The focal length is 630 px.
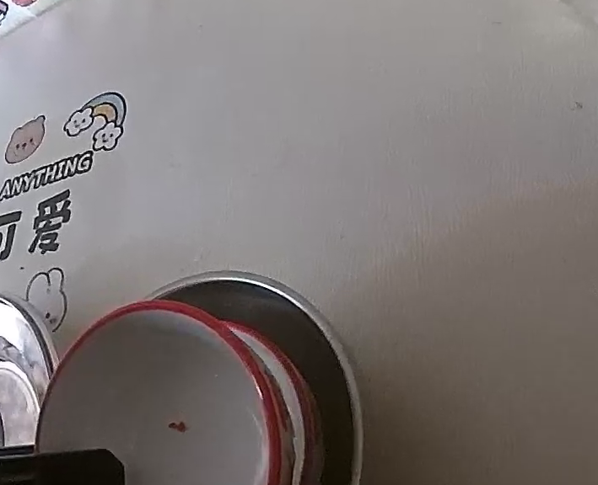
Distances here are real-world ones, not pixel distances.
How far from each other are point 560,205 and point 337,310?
95 millimetres

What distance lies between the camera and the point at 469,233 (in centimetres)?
23.1

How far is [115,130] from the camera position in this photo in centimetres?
35.3

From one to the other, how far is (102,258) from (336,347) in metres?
0.192

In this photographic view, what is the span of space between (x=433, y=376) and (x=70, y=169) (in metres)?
0.254

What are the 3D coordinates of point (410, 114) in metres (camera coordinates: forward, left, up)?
(0.265, -0.048, 0.057)

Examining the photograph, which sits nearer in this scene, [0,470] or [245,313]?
[0,470]

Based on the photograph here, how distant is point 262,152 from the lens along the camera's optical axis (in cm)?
29.3

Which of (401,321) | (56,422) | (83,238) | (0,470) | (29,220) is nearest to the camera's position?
(0,470)

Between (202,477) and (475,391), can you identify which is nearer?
(202,477)

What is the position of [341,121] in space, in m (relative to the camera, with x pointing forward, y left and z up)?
(0.280, -0.019, 0.055)

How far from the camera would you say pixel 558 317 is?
202 mm

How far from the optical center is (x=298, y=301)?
0.173m

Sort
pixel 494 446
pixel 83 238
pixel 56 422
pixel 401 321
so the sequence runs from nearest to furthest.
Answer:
pixel 56 422, pixel 494 446, pixel 401 321, pixel 83 238

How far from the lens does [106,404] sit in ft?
0.569

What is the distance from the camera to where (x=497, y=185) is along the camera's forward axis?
23.3cm

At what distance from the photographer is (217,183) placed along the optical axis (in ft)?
0.978

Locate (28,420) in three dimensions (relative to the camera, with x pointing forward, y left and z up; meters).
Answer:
(0.286, 0.138, -0.087)

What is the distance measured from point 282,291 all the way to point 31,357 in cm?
16.7

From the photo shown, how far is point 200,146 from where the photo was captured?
1.031 ft

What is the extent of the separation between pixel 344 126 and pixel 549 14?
10.9 cm

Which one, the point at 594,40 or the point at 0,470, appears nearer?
the point at 0,470

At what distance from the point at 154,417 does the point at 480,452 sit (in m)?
0.108
